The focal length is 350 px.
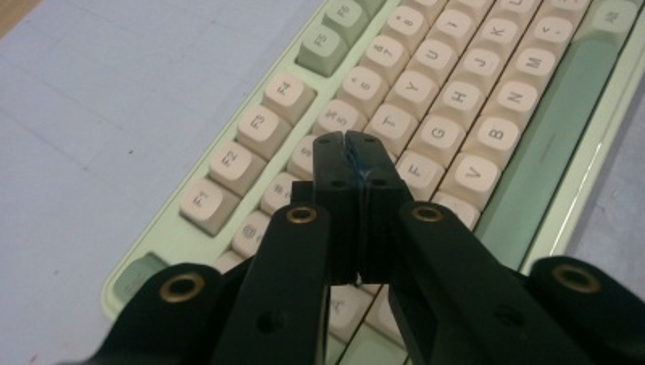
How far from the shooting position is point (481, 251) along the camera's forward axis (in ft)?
0.218

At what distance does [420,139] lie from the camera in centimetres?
13.6

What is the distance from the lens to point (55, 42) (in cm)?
25.1

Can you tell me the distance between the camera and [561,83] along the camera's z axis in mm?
138

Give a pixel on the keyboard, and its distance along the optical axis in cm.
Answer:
(436,112), 14.2 cm

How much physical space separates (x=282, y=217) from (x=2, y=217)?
21.0cm

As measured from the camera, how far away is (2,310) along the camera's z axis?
0.175m

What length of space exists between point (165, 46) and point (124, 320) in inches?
8.63

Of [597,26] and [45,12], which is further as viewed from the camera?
[45,12]

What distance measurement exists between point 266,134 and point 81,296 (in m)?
0.124

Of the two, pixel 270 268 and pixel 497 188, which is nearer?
pixel 270 268

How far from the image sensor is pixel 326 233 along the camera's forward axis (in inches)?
2.87

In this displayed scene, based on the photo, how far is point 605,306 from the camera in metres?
0.056

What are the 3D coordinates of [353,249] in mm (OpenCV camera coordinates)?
(8, 17, 90)

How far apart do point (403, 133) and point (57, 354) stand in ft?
0.606

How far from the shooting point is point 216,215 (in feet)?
0.443

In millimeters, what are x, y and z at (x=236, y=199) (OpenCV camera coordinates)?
(-34, 7, 140)

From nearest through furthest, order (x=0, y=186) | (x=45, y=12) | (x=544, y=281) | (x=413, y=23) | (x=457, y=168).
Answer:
(x=544, y=281) → (x=457, y=168) → (x=413, y=23) → (x=0, y=186) → (x=45, y=12)
